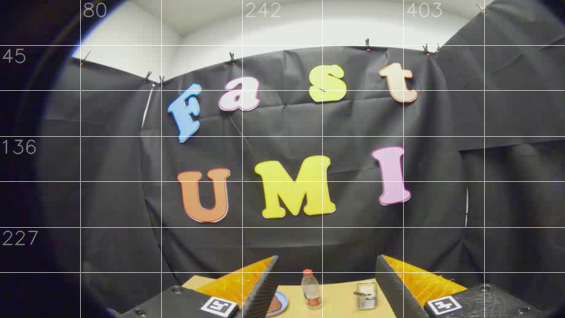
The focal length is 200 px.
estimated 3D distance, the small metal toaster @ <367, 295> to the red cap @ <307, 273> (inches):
9
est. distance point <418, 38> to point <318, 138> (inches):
42
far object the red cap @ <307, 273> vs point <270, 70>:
point <270, 70>
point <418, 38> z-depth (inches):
33
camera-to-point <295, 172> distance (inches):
37
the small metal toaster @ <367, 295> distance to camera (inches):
19
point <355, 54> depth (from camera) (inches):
37
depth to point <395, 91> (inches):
34
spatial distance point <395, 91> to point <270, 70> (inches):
28
